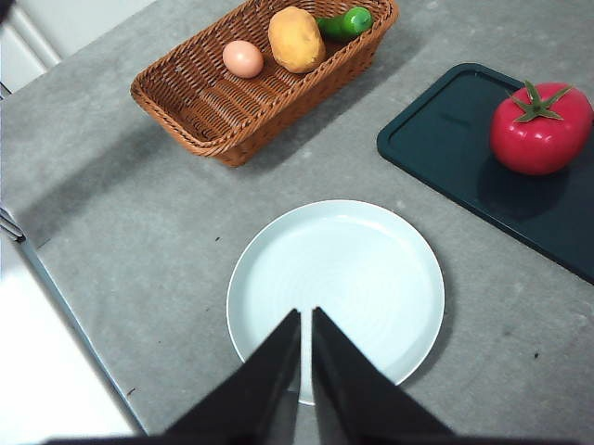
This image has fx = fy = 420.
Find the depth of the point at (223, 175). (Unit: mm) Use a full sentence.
The point at (223, 175) lies at roughly 483 mm from the camera.

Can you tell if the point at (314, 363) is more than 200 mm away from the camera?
nope

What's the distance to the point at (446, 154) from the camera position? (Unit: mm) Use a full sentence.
The point at (446, 154) has a depth from the camera of 426 mm.

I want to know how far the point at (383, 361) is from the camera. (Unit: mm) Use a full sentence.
Seen from the camera, the point at (383, 361) lies at a depth of 332 mm.

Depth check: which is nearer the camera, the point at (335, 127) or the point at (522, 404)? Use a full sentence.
Between the point at (522, 404) and the point at (335, 127), the nearer to the camera turns out to be the point at (522, 404).

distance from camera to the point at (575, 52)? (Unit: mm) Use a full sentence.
Along the camera's viewing axis, the point at (575, 52) is 469 mm out.

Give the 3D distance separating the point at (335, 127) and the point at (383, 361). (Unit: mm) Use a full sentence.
The point at (383, 361) lies at a distance from the point at (335, 127) of about 269 mm.

